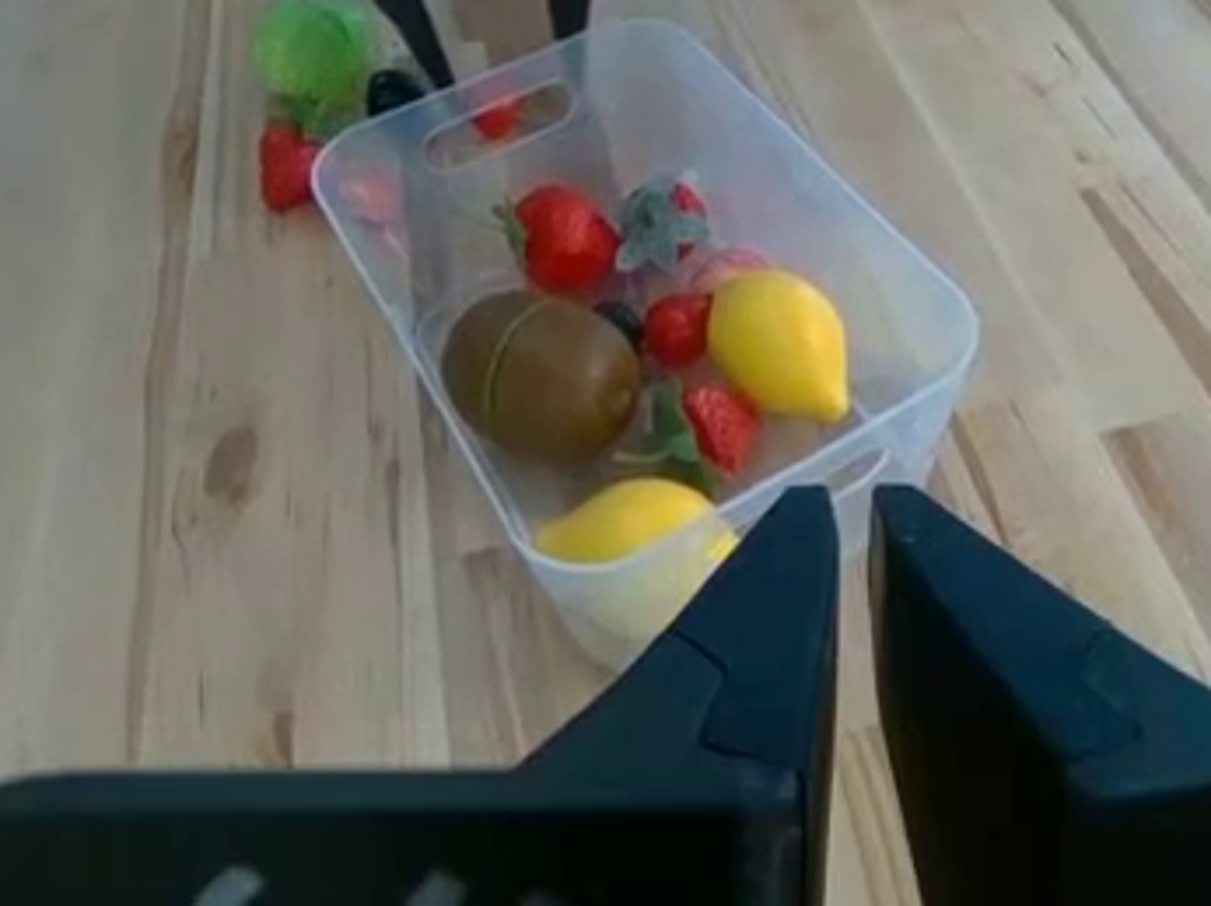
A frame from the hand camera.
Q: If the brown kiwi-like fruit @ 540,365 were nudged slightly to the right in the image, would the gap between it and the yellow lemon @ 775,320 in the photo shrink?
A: Yes.
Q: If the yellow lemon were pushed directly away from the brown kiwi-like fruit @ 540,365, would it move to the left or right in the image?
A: Right.
